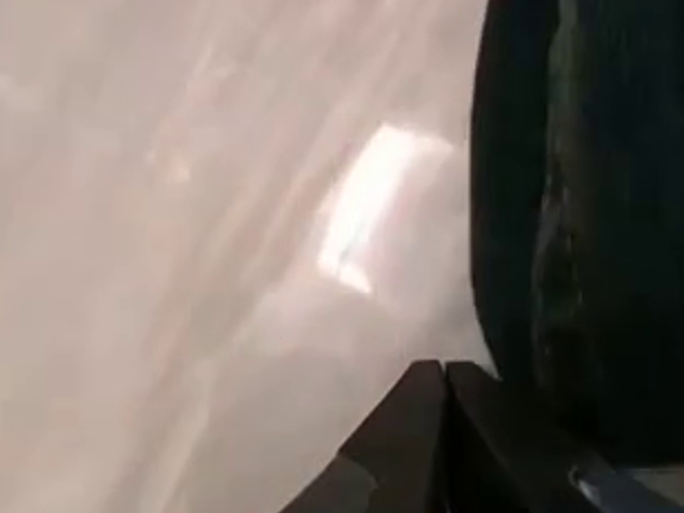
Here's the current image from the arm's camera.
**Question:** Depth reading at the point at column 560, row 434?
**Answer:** 7.8 centimeters

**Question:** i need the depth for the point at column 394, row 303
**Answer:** 11.4 centimeters

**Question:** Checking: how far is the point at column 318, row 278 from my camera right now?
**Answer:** 11.8 centimeters

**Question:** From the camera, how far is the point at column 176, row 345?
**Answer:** 12.2 centimeters

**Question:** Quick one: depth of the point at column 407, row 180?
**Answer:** 11.5 centimeters

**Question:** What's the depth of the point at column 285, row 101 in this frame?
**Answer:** 12.1 centimeters

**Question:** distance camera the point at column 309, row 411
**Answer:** 11.7 centimeters

